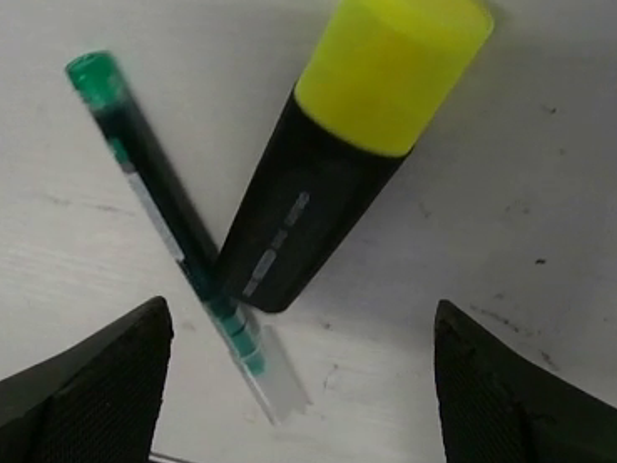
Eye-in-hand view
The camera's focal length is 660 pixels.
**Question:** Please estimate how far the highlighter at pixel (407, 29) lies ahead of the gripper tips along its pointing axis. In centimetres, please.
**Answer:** 1.8

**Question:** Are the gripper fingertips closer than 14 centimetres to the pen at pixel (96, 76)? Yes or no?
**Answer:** yes

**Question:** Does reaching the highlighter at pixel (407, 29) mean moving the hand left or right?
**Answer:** right

